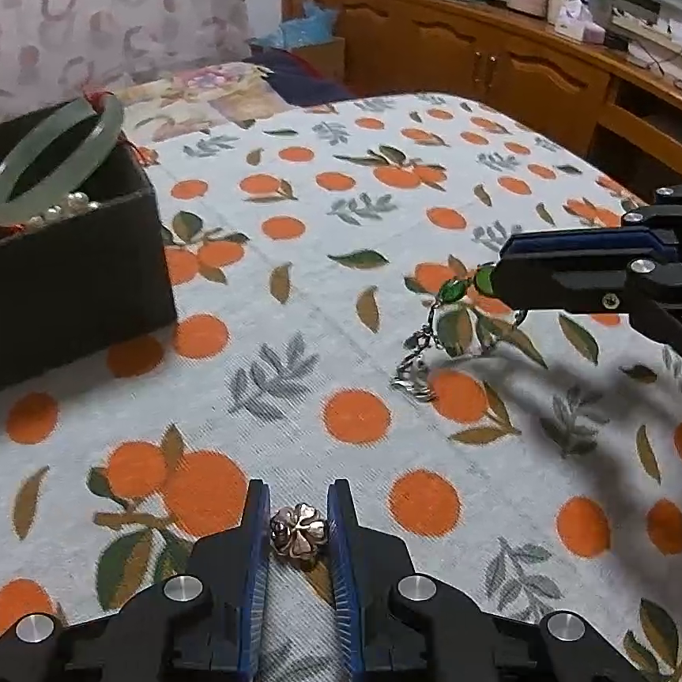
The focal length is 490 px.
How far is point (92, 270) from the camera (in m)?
0.14
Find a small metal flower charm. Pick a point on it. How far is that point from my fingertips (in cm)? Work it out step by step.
Where the fingertips would meet: pixel (299, 501), depth ≈ 13.1 cm
Small metal flower charm: pixel (298, 529), depth ≈ 12.6 cm
Ahead = object depth − fingertip depth = 12.6 − 13.1 = -0.5 cm
Right of the fingertips ≈ 0.0 cm
Down from the fingertips ≈ 0.7 cm
Distance = √(ahead² + right² + down²) = √((-0.5)² + 0.0² + 0.7²) = 0.9 cm
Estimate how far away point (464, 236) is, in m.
0.22
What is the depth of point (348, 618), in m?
0.08
